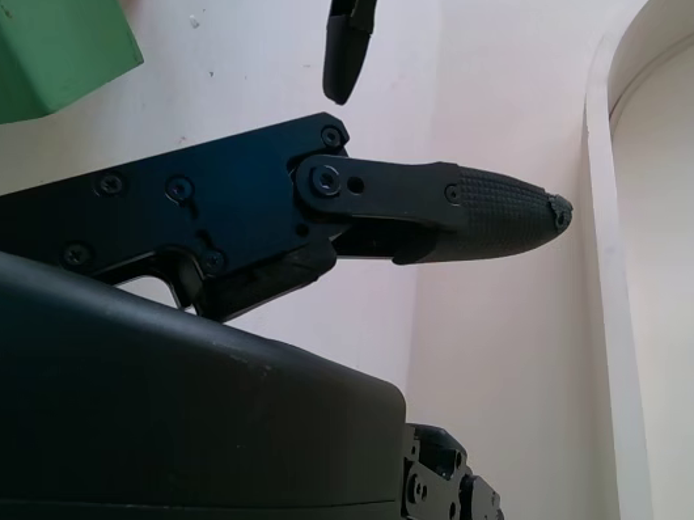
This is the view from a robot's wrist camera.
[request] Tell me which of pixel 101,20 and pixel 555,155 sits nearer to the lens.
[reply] pixel 101,20
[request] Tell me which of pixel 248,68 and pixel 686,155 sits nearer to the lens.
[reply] pixel 248,68
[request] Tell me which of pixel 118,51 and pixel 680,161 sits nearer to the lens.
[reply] pixel 118,51
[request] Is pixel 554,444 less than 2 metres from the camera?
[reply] yes
